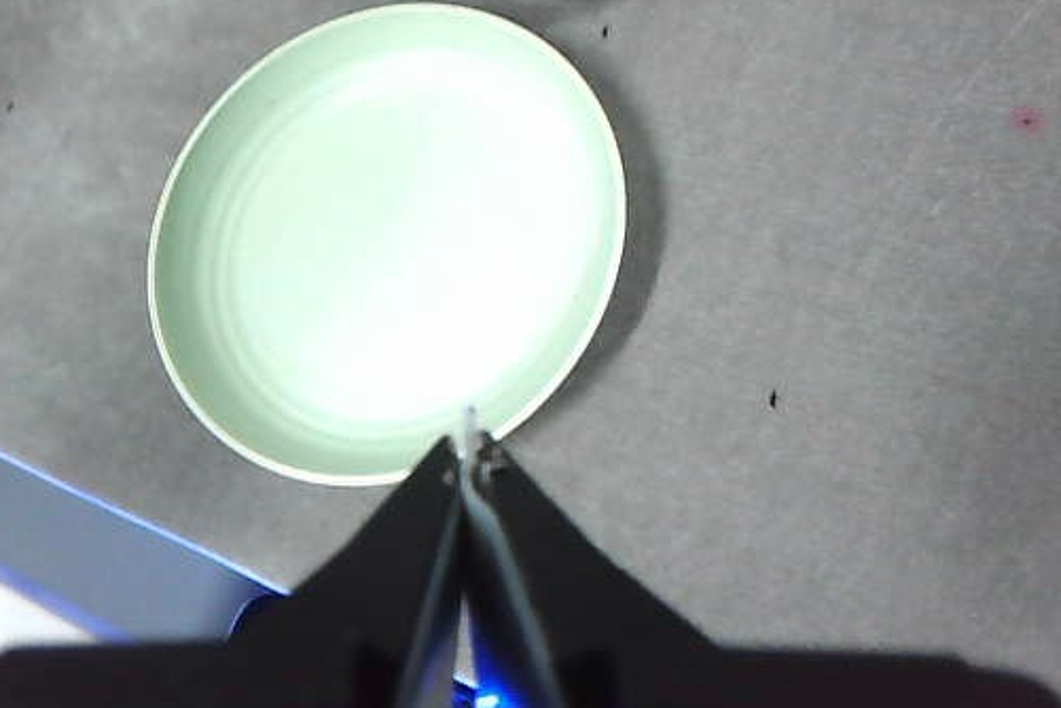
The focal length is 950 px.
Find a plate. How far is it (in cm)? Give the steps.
Location: (388, 236)
Opposite edges: (155, 338), (614, 145)
Size in pixels = √((614 − 155)² + (338 − 145)²) = 498 px
Real size ≈ 19.4 cm
Depth = focal length × real size / size in pixels = 950 × 19.4 / 498 = 37.0 cm
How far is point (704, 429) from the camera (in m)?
0.34
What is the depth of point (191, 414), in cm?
39.6
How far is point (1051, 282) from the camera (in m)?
0.32
